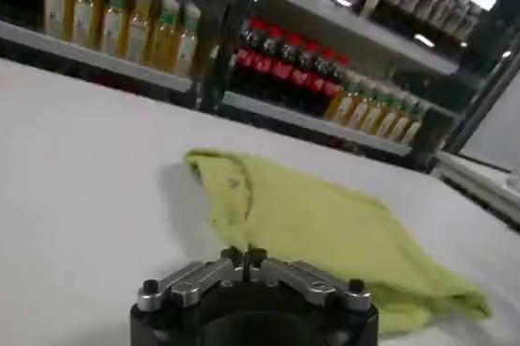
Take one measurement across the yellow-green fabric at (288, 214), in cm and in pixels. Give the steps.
Actual span: about 31.6 cm
Edge pixels: (186, 156), (472, 319)
Span in pixels = sqrt((472 - 186)^2 + (319 - 156)^2) = 329 px
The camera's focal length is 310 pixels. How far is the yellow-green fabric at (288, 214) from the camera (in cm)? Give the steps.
Distance = focal length * actual span / span in pixels = 310 * 31.6 / 329 = 29.8 cm
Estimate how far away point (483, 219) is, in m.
0.61
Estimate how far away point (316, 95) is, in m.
1.14
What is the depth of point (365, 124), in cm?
124.0
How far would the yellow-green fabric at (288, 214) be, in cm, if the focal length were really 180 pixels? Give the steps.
Distance = focal length * actual span / span in pixels = 180 * 31.6 / 329 = 17.3 cm
